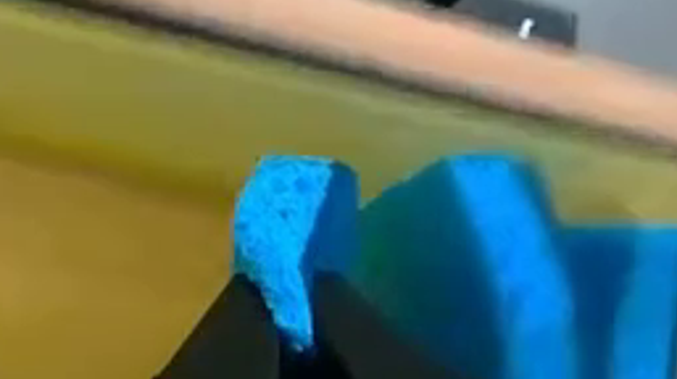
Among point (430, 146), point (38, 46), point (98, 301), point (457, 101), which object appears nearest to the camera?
point (38, 46)

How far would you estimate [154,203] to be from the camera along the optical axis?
0.185 m

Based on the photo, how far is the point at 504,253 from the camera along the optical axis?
0.139 meters

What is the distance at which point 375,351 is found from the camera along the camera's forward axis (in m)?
0.084

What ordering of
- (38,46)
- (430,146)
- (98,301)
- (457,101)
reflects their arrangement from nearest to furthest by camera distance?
(38,46), (430,146), (98,301), (457,101)

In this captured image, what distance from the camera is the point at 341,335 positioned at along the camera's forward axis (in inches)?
3.42

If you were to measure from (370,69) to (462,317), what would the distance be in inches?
2.92

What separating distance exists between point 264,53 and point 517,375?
0.305 feet

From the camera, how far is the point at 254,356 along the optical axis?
8.0 cm

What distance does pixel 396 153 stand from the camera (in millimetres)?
155

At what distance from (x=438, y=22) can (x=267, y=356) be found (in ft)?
0.498

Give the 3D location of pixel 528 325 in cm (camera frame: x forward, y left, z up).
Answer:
(13.8, -2.9, -2.1)

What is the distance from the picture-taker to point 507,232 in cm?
14.1

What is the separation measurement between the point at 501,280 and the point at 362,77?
0.247 ft

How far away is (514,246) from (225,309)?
0.062 meters

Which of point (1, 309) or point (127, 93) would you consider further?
point (1, 309)

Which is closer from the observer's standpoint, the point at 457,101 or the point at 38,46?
the point at 38,46

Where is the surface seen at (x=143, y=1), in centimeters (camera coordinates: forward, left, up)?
(19.2, 4.5, 4.3)

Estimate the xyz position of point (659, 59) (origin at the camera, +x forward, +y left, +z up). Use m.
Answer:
(1.333, -0.469, 0.194)

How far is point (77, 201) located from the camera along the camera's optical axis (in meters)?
0.179

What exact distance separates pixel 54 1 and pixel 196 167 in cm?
4.5

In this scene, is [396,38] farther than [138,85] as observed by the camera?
Yes

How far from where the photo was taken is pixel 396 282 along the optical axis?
0.153 meters
